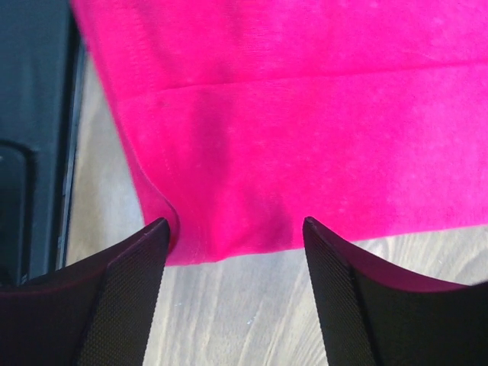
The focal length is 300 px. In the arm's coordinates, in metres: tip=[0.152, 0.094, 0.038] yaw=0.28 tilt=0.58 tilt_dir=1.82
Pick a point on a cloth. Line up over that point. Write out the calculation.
Cloth: at (267, 113)
Spot straight below the gripper: (234, 207)
Offset right in the image ≈ 0.018 m
Offset up in the image ≈ 0.052 m
Image right, in the arm's axes = (cos(yaw), sin(yaw)) = (cos(0.28), sin(0.28)) = (0.961, 0.276)
Image up, in the arm's axes = (-sin(yaw), cos(yaw)) = (-0.276, 0.961)
Move = offset right × image right + offset up × image up = 0.018 × (0.961, 0.276) + 0.052 × (-0.276, 0.961) = (0.003, 0.055) m
Target = tip + move = (0.152, 0.094) + (0.003, 0.055) = (0.155, 0.149) m
Distance to move = √(0.003² + 0.055²) = 0.055 m
Lined up to begin with (within 0.02 m)? 0.055 ≥ 0.02, so no
